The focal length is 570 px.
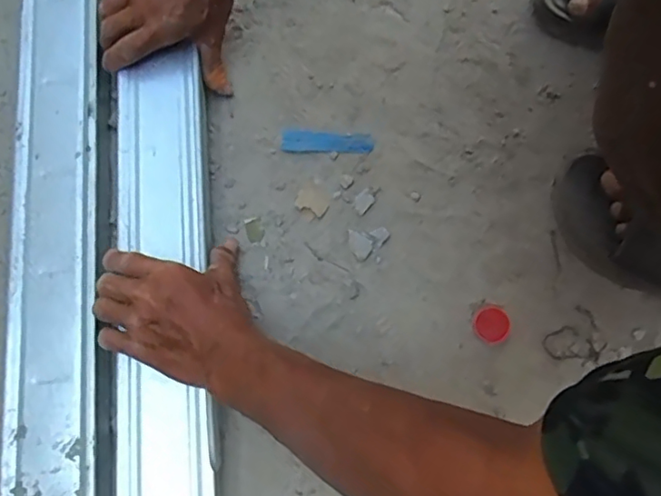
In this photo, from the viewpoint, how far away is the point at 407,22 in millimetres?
598

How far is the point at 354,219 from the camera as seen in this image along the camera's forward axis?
53.2cm

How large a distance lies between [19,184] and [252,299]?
0.23m

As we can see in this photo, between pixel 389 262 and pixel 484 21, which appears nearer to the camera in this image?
pixel 389 262

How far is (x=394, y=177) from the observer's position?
0.55 meters

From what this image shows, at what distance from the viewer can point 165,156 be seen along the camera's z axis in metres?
0.51

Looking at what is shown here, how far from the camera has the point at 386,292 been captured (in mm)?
512

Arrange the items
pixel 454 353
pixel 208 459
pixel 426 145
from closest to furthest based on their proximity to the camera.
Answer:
pixel 208 459, pixel 454 353, pixel 426 145

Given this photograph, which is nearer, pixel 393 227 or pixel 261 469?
pixel 261 469

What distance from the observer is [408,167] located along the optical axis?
550 millimetres

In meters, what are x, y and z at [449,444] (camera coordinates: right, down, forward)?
(0.057, 0.094, 0.273)

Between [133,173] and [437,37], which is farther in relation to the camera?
[437,37]

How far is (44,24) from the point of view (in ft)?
1.79

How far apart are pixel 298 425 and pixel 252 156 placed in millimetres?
297

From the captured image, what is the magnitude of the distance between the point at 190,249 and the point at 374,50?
284 millimetres

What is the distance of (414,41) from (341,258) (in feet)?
0.81

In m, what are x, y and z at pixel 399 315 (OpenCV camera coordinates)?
(0.062, 0.060, 0.507)

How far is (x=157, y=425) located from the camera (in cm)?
43.8

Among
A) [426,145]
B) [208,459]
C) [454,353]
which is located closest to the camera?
[208,459]

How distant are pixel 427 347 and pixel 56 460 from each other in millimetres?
313

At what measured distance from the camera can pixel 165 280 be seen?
0.43 metres

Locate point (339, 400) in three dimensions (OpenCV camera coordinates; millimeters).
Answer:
(5, 88, 329)

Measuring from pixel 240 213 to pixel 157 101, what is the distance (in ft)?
0.42
